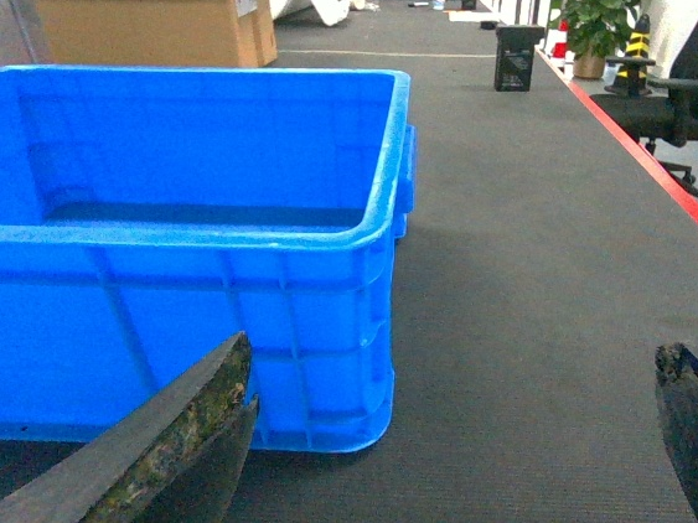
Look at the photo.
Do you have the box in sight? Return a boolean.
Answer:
true
